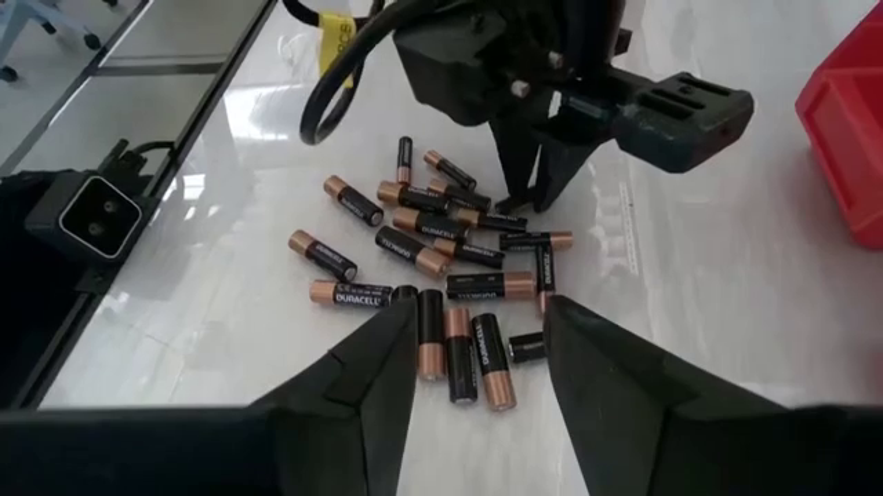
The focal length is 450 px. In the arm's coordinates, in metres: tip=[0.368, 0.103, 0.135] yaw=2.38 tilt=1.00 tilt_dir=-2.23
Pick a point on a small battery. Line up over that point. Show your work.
Small battery: pixel (458, 336)
Going straight down, the gripper lands at: (502, 443)
Gap right in the image: about -0.018 m
Gap up in the image: about 0.049 m
Image right, in the arm's axes = (cos(yaw), sin(yaw)) = (cos(2.38), sin(2.38)) = (-0.724, 0.690)
Image up, in the arm's axes = (-sin(yaw), cos(yaw)) = (-0.690, -0.724)
Move = gap right * image right + gap up * image up = -0.018 * (-0.724, 0.690) + 0.049 * (-0.690, -0.724) = (-0.021, -0.048) m
Target = tip + move = (0.368, 0.103) + (-0.021, -0.048) = (0.347, 0.055) m
Distance to move = sqrt((-0.021)^2 + (-0.048)^2) = 0.052 m
Lined up already (within 0.02 m)? 0.052 >= 0.02, so no
